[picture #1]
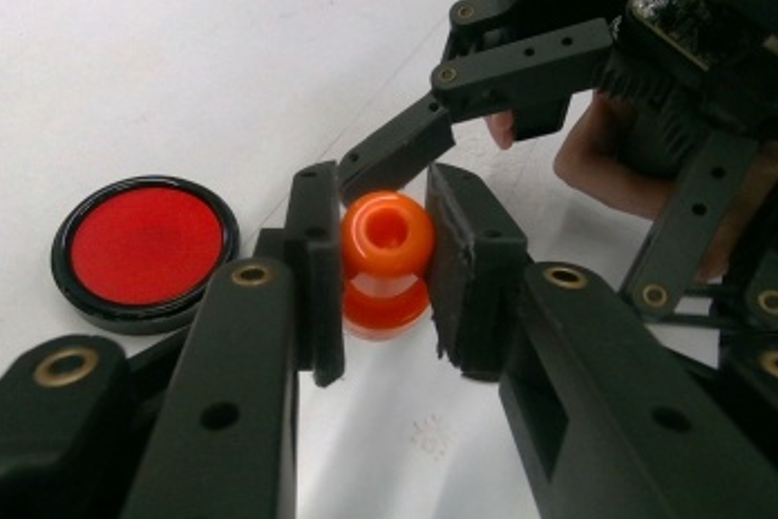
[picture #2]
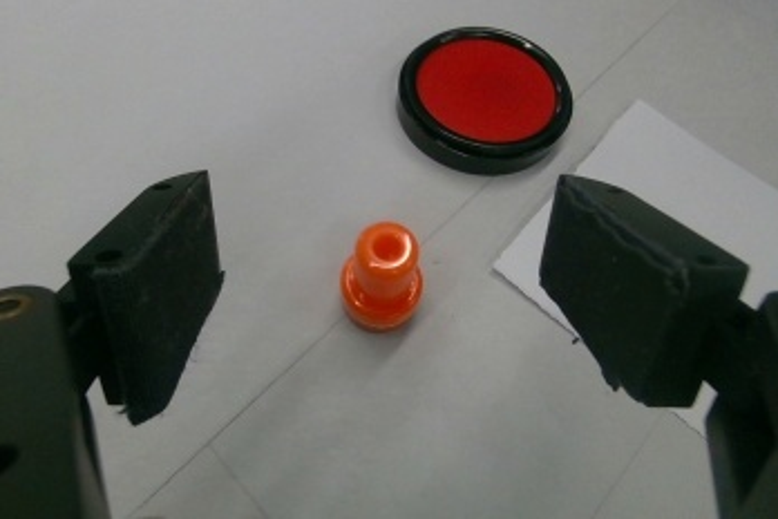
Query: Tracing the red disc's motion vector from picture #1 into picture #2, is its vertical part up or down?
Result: up
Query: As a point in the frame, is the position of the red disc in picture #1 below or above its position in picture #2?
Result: below
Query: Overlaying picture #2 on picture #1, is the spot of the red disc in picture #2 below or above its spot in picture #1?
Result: above
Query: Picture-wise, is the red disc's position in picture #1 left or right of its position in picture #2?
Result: left
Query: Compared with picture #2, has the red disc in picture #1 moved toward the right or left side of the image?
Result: left
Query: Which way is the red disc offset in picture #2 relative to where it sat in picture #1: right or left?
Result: right
